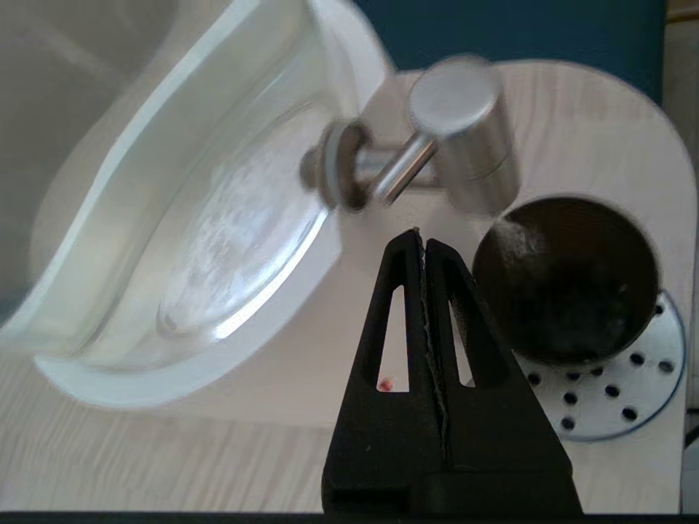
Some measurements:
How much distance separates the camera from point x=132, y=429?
The camera is 50.6 cm from point x=132, y=429.
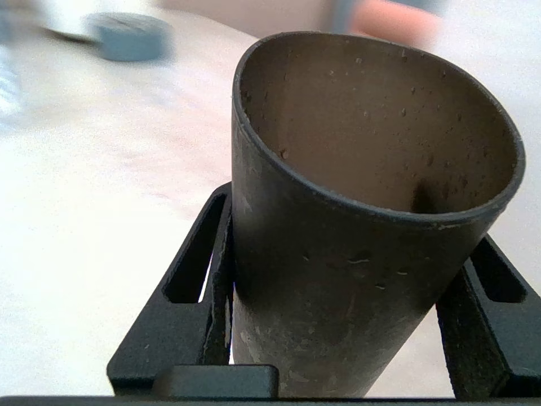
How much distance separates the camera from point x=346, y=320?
The camera is 8.2 cm from point x=346, y=320.
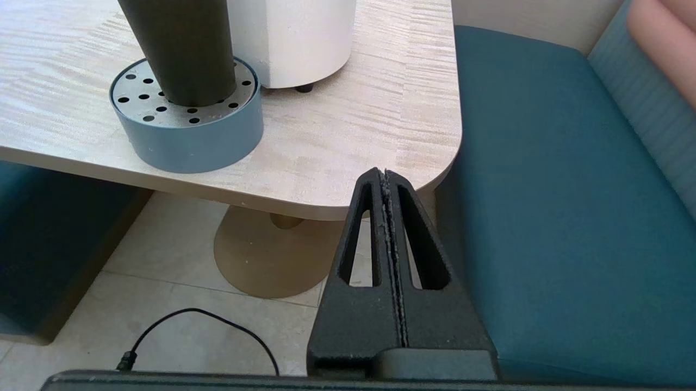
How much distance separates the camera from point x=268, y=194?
The camera is 29.9 cm from point x=268, y=194.
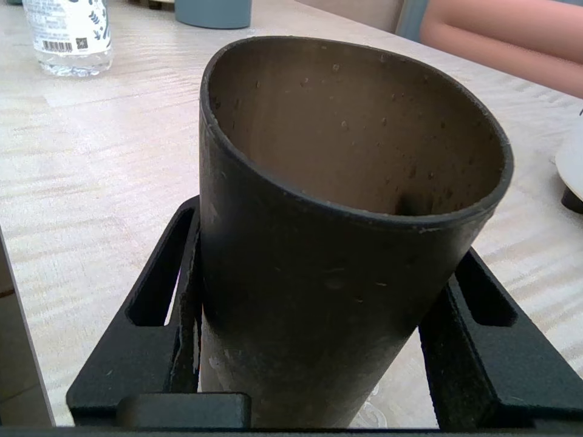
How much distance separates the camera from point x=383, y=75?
The camera is 10.5 cm from point x=383, y=75.
